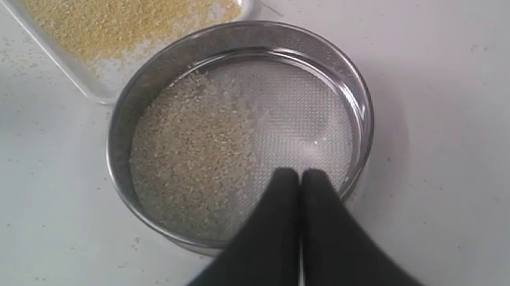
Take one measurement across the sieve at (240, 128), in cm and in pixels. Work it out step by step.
Actual size ≈ 21.7 cm
Edge pixels: (113, 181), (362, 78)
Size in the image = √((362 − 113)² + (181 − 78)²) = 269 px
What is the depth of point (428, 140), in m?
0.402
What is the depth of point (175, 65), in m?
0.430
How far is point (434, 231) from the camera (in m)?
0.354
